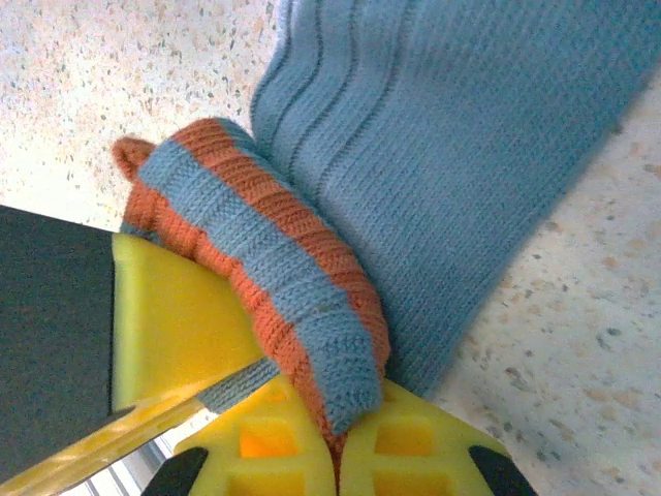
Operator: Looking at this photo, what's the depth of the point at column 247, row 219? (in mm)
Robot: ~88 mm
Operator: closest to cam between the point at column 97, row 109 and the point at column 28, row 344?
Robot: The point at column 28, row 344
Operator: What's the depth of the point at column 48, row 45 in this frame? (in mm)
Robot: ~211 mm
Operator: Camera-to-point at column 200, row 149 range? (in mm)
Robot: ~93 mm
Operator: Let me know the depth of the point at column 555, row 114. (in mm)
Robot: ~81 mm
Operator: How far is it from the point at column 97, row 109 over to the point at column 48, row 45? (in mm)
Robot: ~62 mm
